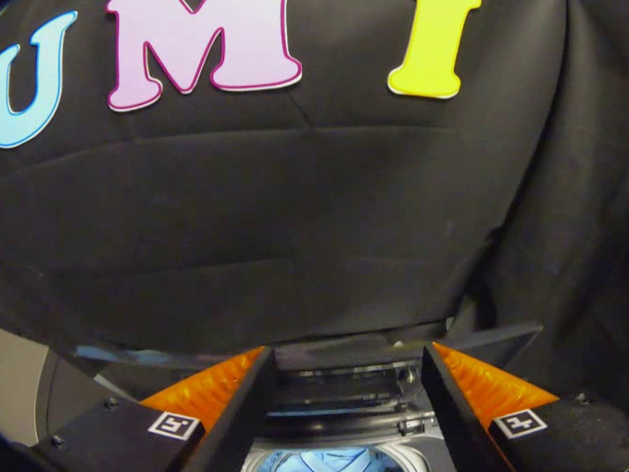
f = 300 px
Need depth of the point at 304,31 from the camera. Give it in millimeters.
Roughly 401mm.
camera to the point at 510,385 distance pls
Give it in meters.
I'd say 0.087m.
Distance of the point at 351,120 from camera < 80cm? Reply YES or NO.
YES.
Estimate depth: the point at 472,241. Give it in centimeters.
About 81.7cm from the camera.
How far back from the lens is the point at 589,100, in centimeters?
40.2cm.
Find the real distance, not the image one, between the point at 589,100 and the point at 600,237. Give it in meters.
Straight line: 0.374m.
